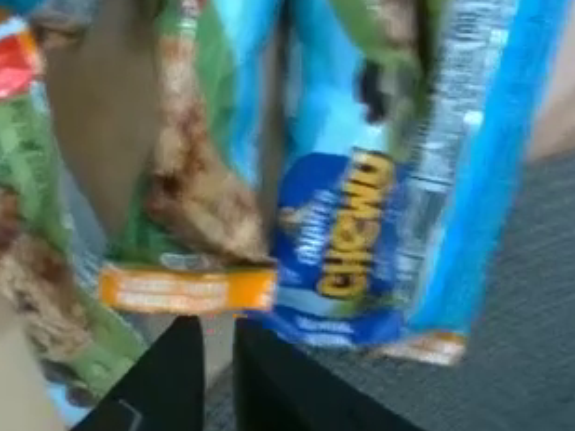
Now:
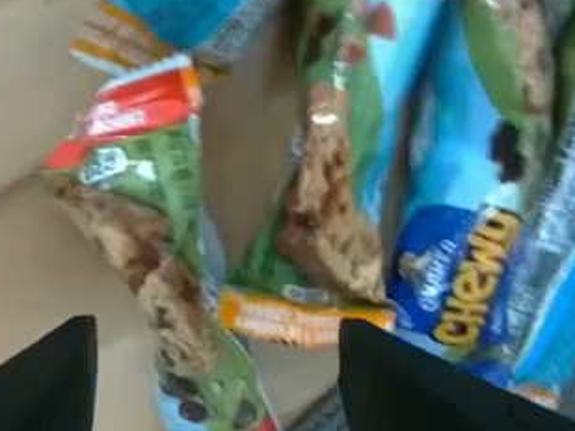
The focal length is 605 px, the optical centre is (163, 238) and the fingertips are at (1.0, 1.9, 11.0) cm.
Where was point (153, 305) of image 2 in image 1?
[11, 289]
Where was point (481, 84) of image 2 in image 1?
[339, 23]
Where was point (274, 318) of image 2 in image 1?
[157, 290]
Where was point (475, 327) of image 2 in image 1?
[360, 277]
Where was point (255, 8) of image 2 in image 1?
out of view
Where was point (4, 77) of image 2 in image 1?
out of view
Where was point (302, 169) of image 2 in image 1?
[160, 130]
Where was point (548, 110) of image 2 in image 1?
[412, 46]
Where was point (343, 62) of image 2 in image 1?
[188, 11]
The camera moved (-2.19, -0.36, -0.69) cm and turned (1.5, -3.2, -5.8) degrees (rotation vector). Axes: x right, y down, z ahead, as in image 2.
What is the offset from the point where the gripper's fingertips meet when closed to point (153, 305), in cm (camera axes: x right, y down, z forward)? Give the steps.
In image 1: (11, 289)
Lens distortion: small
Without the rotation = (11, 289) rotated by (-1.5, 3.2, 5.8) degrees = (41, 290)
Parallax in x = 41 - 153 = -112 px
Pixels from centre = 41 - 163 = -122 px
Depth = (focal length * move right - pixels from centre * move ahead) / parallax = (605 * (-2.19) - (-122) * (-0.69)) / (-112) = (-1324.95 - 84.18) / (-112) = -1409.13 / (-112) = 12.6 cm
Right of the camera = (x - centre x) * depth / focal length = (153 - 163) * 12.6 / 605 = -0.2 cm
Down from the camera = (y - centre y) * depth / focal length = (305 - 238) * 12.6 / 605 = 1.4 cm
From the fingertips = (right, down, depth) - fingertips = (-0.2, 1.4, 12.6) - (1.0, 1.9, 11.0) = (-1.2, -0.5, 1.6) cm
If I closed now, would that point be between the fingertips? no
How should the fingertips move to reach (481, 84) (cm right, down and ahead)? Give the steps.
In image 1: (339, 23)
Lens distortion: small
Without the rotation = (339, 23) rotated by (-1.5, 3.2, 5.8) degrees = (395, 57)
Parallax in x = 395 - 481 = -86 px
Pixels from centre = 395 - 163 = 232 px
Depth = (focal length * move right - pixels from centre * move ahead) / parallax = (605 * (-2.19) - 232 * (-0.69)) / (-86) = (-1324.95 - (-160.08)) / (-86) = -1164.87 / (-86) = 13.5 cm
Right of the camera = (x - centre x) * depth / focal length = (481 - 163) * 13.5 / 605 = 7.1 cm
Down from the camera = (y - centre y) * depth / focal length = (84 - 238) * 13.5 / 605 = -3.4 cm
From the fingertips = (right, down, depth) - fingertips = (7.1, -3.4, 13.5) - (1.0, 1.9, 11.0) = (6.1, -5.3, 2.5) cm
If I closed now, would that point be between the fingertips? no
